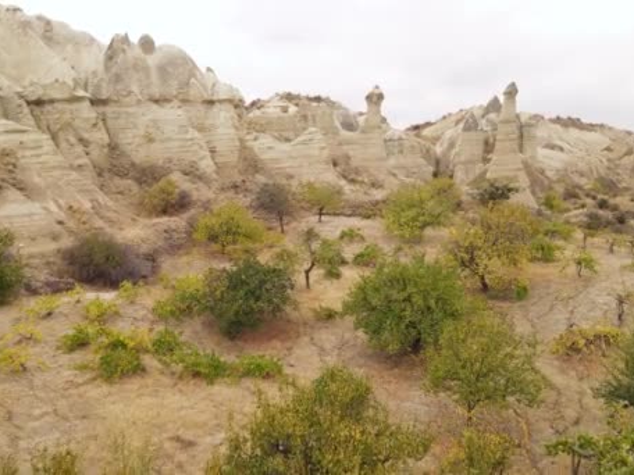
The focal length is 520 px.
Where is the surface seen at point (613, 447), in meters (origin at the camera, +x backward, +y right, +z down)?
(-8.55, 4.81, 3.41)

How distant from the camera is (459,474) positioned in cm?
861

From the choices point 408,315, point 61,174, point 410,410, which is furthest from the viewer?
point 61,174

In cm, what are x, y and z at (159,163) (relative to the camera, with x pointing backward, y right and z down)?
(-2967, -900, -424)

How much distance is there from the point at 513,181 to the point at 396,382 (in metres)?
27.9

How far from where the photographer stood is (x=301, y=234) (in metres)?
28.4

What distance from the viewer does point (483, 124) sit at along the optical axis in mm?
48127

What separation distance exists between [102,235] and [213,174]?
34.7ft

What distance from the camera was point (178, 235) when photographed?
24.6 m

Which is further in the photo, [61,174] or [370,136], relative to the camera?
[370,136]

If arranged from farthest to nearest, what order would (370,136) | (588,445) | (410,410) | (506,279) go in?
(370,136)
(506,279)
(410,410)
(588,445)

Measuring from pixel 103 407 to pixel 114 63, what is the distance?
1028 inches

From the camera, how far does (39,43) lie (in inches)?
1173

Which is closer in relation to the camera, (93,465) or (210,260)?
(93,465)

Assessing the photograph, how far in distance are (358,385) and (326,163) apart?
27900 millimetres

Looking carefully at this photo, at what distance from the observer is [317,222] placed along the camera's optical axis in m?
30.6

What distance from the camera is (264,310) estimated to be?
54.9 ft

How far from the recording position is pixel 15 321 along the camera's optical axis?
1581 cm

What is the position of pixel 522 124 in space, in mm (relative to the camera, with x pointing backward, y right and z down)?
(-46140, 17968, -9937)

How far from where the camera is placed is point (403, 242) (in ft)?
89.7

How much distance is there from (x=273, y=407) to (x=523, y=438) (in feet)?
20.4

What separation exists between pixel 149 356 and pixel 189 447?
15.4 ft

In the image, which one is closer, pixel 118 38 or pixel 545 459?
pixel 545 459
